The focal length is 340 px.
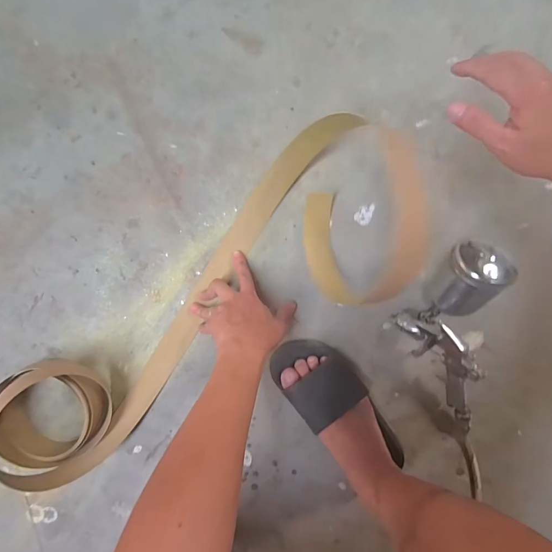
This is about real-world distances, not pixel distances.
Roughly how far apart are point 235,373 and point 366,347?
0.257 meters

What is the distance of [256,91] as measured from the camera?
53.0 centimetres

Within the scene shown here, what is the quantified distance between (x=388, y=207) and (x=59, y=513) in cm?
75.7

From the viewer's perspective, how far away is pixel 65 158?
0.534 meters

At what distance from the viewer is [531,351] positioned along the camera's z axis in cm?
55.6

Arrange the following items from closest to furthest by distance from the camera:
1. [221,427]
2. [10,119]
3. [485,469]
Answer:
[221,427], [10,119], [485,469]

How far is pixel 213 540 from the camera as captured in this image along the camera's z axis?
0.276m

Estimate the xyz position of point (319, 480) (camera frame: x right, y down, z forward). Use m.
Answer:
(0.070, 0.338, 0.573)

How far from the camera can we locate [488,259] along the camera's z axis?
1.617ft

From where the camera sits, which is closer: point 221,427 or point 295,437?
point 221,427

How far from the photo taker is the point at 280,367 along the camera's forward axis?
53.9 centimetres

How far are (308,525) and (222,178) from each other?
23.07 inches

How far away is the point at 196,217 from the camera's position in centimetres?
54.7

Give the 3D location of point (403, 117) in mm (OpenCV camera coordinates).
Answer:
(194, -242, 532)

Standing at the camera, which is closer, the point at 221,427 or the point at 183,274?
the point at 221,427

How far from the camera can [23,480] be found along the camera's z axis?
46.7 cm

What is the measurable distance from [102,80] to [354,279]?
0.518m

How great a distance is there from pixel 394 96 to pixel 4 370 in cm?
78.1

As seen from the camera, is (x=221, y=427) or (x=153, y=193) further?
(x=153, y=193)

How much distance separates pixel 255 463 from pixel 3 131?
0.684 m

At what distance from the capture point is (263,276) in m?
0.555

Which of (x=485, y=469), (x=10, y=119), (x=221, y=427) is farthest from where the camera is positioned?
(x=485, y=469)

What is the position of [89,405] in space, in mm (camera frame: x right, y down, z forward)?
(-296, 206, 528)
